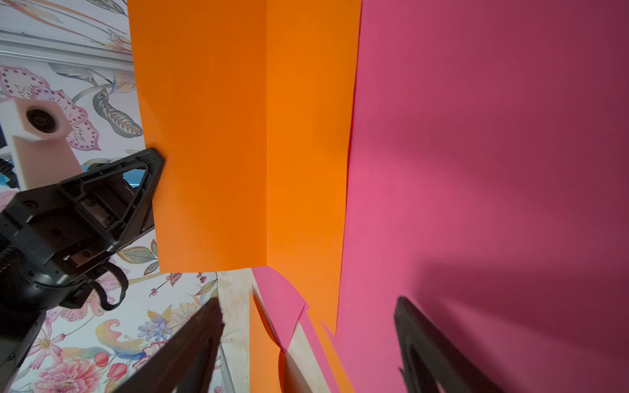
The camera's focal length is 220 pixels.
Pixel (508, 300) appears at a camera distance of 0.070 m.
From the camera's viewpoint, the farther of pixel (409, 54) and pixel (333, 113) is pixel (333, 113).
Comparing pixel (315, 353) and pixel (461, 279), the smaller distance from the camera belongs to pixel (461, 279).
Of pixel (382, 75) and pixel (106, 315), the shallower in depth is pixel (382, 75).
